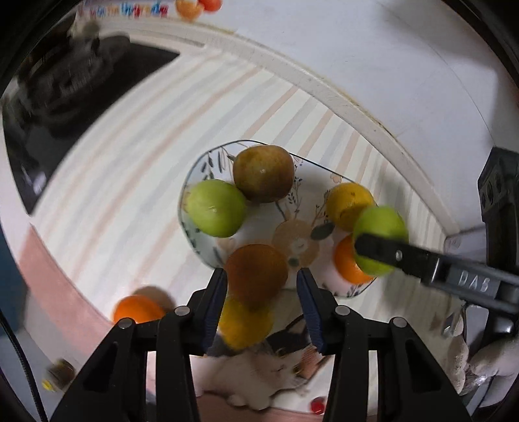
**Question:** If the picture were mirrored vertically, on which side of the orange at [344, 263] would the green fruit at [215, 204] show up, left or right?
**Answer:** Left

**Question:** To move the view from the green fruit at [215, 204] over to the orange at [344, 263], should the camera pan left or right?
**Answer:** Right

